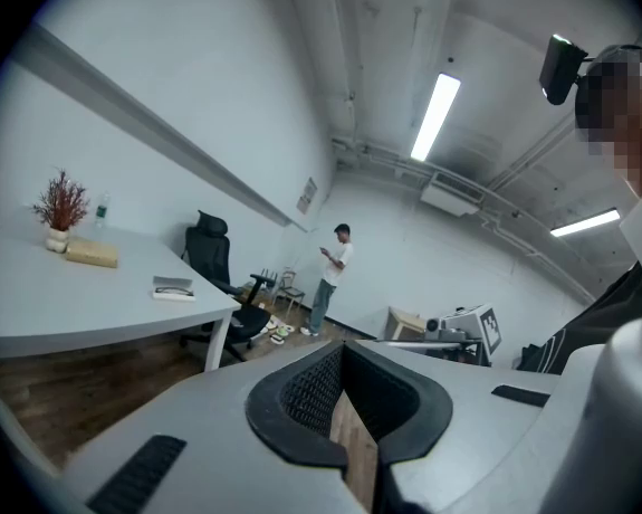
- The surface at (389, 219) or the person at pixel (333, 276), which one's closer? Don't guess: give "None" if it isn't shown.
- the person at pixel (333, 276)
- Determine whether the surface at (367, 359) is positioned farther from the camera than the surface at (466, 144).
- nope
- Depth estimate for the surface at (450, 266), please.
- 264 cm
